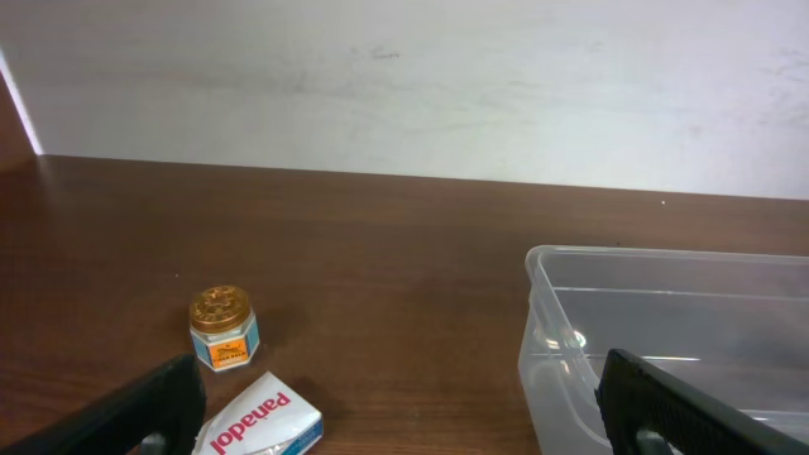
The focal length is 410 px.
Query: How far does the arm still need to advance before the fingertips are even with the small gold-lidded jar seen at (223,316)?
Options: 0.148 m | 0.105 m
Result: 0.148 m
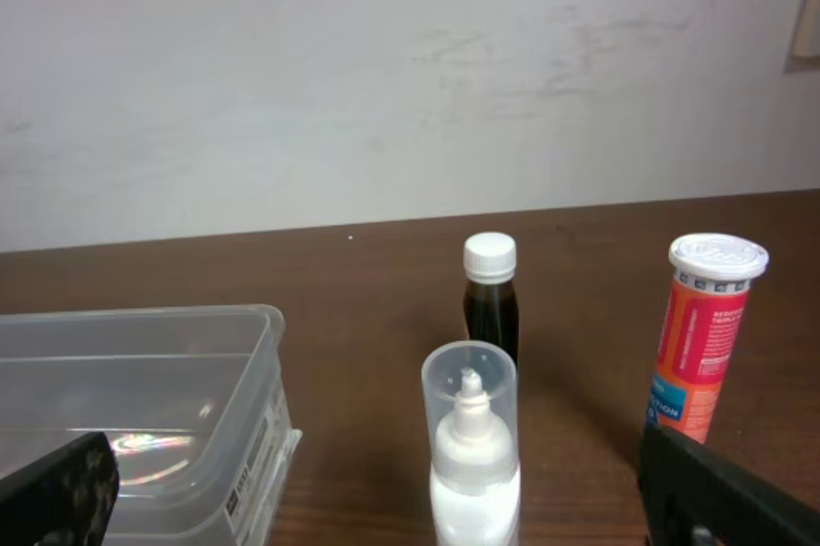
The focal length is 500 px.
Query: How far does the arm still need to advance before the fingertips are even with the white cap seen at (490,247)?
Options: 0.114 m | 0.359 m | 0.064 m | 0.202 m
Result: 0.202 m
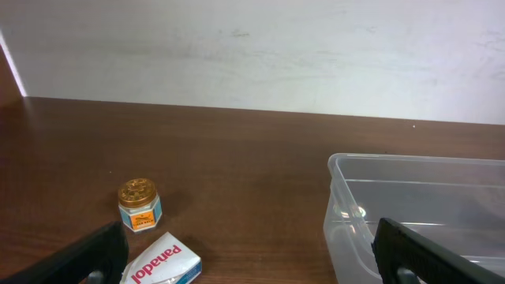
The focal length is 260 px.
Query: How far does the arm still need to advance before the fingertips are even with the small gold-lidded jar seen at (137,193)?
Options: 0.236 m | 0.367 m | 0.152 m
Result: 0.152 m
